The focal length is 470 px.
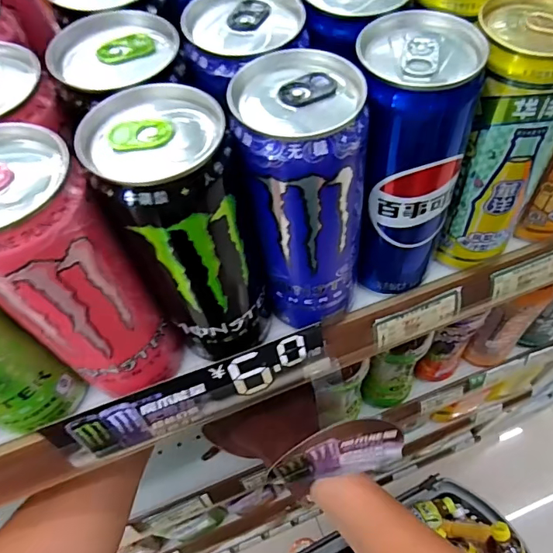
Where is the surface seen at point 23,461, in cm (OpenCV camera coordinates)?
(-14.5, 10.9, 27.8)

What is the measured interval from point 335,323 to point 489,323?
26.4 cm

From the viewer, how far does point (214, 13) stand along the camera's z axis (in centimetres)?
22.9

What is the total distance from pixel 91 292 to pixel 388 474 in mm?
1132

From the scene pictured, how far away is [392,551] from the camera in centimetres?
32.4

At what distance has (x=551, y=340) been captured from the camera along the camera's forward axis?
0.56 metres

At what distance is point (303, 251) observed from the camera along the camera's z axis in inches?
8.96

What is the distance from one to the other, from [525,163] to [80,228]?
0.680ft

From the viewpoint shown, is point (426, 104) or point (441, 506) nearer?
point (426, 104)

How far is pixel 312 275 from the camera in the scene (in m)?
0.24

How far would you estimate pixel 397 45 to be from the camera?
0.666 ft

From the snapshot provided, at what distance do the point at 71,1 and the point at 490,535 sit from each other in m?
0.94

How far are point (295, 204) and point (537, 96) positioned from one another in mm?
115

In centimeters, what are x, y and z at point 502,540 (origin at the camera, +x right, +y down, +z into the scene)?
(41.0, 48.0, 75.6)

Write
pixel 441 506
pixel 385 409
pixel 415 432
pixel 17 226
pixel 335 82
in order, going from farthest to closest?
pixel 441 506 → pixel 415 432 → pixel 385 409 → pixel 335 82 → pixel 17 226

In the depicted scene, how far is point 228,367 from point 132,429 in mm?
70

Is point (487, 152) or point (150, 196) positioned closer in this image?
point (150, 196)

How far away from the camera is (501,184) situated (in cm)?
24.4

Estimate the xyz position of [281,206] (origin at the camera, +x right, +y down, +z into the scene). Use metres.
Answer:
(0.004, -0.028, 0.206)

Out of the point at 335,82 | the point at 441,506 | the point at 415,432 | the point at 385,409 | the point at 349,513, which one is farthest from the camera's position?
the point at 441,506

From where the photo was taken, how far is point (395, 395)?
19.83 inches

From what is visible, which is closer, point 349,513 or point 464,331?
point 349,513

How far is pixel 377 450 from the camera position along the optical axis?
0.32 meters
